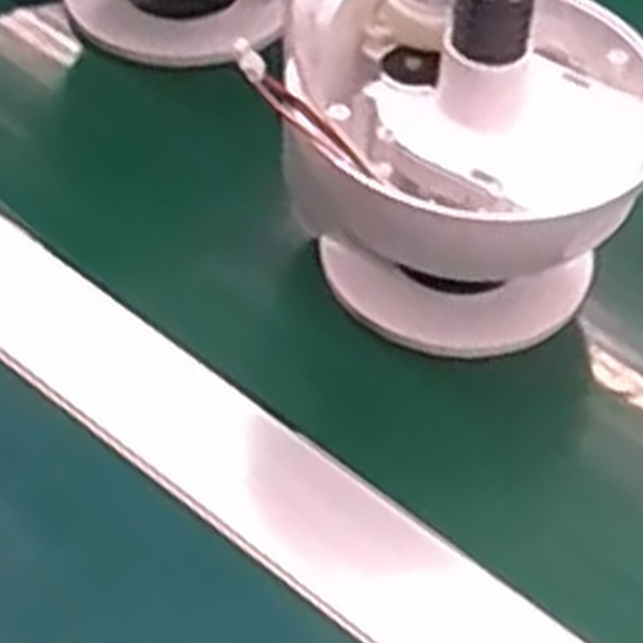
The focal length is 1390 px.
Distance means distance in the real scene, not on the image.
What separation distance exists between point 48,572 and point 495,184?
0.545 ft

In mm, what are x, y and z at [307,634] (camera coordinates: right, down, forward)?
(-3, 84, 370)

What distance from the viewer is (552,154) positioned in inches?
16.39

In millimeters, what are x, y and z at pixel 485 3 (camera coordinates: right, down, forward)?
(48, -92, 404)

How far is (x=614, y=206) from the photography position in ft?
1.34

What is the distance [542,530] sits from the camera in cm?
54.1

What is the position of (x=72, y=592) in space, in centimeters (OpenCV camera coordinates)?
(-6.5, 7.2, 37.4)

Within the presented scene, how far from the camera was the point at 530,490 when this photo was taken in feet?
1.77

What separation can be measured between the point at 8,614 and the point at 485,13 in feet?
0.70

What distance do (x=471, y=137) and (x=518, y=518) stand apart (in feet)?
0.59

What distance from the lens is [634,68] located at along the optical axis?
44.7 cm

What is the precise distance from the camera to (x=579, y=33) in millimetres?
480

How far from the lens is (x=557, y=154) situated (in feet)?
1.36

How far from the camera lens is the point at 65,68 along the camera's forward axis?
63.5 centimetres

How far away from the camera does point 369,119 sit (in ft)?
1.44
